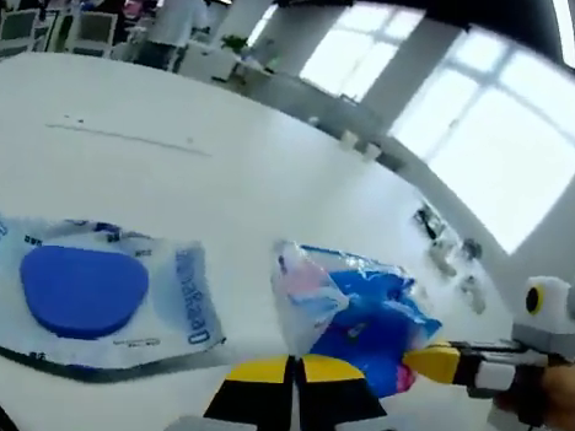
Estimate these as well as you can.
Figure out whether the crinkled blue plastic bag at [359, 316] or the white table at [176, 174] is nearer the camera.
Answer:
The crinkled blue plastic bag.
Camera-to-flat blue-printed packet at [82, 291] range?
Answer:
13.5 cm.
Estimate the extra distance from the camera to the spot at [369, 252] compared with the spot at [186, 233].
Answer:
19.4 cm.
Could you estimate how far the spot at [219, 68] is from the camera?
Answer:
261.0 cm.
